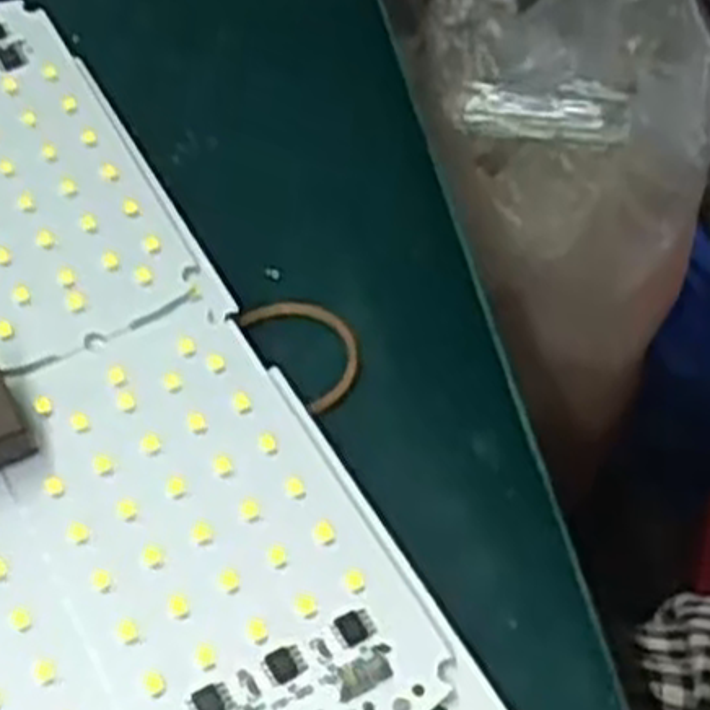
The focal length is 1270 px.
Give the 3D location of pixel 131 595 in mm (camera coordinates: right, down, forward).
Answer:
(-36, 39, 206)

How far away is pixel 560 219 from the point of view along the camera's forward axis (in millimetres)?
526

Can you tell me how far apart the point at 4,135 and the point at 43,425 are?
0.07 meters

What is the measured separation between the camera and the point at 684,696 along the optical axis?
1.108ft

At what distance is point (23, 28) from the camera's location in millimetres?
271

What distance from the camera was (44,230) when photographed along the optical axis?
24.6 centimetres

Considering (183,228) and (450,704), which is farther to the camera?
(183,228)

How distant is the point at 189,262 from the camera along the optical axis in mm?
246

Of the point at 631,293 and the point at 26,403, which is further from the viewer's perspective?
the point at 631,293

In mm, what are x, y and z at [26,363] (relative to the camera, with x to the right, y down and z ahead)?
(-60, 2, 231)

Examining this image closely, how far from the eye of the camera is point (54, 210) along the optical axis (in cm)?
24.8

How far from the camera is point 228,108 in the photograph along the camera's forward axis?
33.7 cm

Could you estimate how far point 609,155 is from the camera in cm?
54.7

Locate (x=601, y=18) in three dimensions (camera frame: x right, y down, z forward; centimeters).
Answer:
(11.9, -16.3, 61.7)

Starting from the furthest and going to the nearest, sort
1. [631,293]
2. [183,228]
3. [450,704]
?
1. [631,293]
2. [183,228]
3. [450,704]

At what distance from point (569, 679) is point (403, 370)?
0.08 metres

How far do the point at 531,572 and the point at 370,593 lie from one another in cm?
4.9

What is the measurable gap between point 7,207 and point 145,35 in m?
0.11

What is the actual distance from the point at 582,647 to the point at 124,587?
85mm

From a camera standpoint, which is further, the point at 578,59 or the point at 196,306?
the point at 578,59

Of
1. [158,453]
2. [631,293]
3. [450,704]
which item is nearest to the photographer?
[450,704]

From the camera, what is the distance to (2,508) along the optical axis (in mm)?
214
